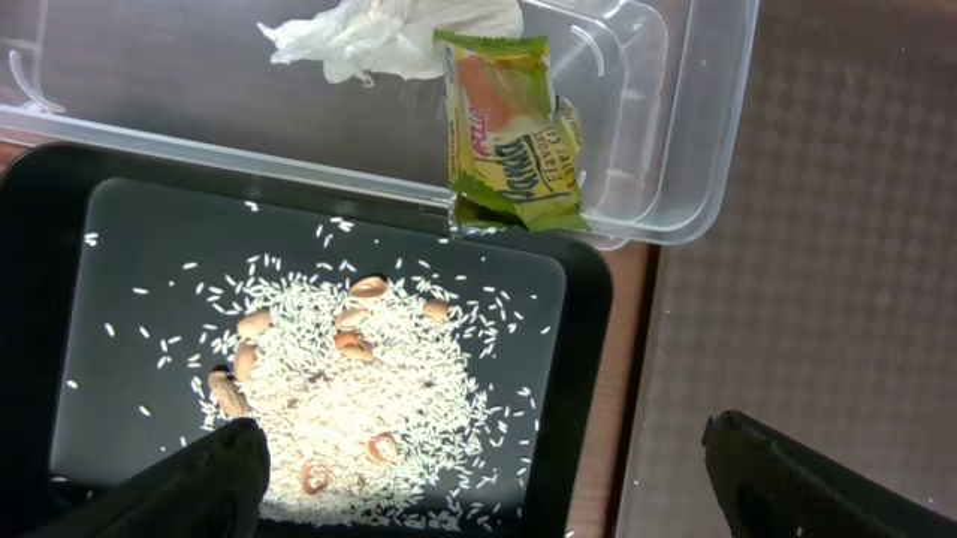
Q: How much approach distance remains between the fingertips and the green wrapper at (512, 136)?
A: The forward distance from the fingertips along the approach axis to the green wrapper at (512, 136) is 11.5 centimeters.
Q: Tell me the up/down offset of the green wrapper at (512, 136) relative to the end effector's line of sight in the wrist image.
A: The up/down offset of the green wrapper at (512, 136) from the tool axis, in the tool frame, is 3.7 centimeters up.
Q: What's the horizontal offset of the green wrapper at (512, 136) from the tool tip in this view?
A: The lateral shift required before the jaws line up with the green wrapper at (512, 136) is 1.2 centimeters to the right.
